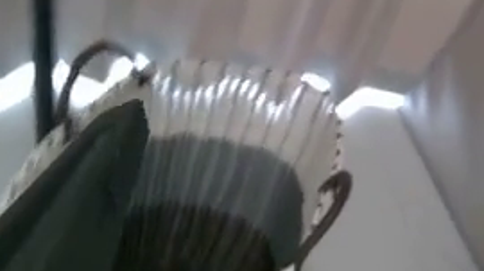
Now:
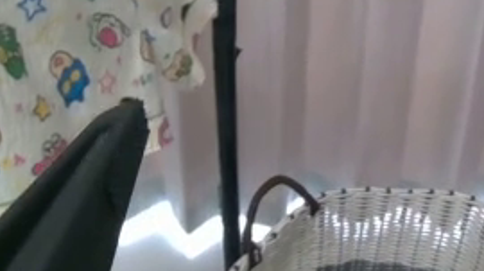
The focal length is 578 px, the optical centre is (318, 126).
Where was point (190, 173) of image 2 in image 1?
[0, 14]
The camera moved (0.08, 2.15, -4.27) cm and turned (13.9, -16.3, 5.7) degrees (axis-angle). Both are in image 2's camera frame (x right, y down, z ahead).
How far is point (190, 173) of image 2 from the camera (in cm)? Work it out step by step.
In image 1: (0, 14)
Lens distortion: small
Corrected for the turn = (0, 14) rotated by (-13.9, 16.3, -5.7) degrees = (190, 181)
Parallax in y = 181 - 173 = 8 px, too small to triangulate
Estimated depth ≈ 140.3 cm
